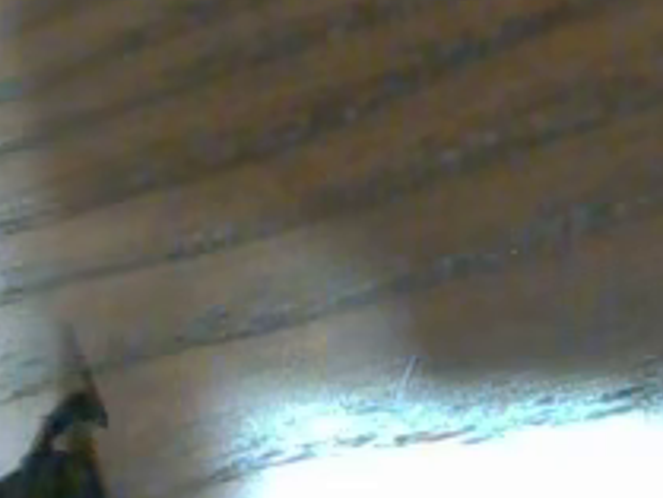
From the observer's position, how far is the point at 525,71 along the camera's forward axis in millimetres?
81

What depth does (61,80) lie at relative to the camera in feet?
0.293

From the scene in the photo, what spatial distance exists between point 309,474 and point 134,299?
0.075ft

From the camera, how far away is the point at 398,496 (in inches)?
3.93

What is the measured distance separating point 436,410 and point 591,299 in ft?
0.059

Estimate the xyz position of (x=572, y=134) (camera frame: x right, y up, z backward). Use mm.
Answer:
(20, 9, -83)

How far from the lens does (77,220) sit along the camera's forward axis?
0.309 ft

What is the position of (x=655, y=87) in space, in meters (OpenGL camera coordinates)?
(0.026, 0.013, -0.080)

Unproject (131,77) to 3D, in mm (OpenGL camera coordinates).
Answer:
(-16, 14, -88)

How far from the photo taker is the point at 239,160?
0.292 feet

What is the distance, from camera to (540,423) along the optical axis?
94 millimetres

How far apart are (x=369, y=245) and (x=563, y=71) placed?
0.023 metres

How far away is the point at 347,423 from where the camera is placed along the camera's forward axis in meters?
0.098

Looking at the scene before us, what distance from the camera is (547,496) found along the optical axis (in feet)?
0.318

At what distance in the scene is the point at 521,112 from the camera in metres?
0.083

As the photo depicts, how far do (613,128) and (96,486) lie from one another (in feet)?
0.184
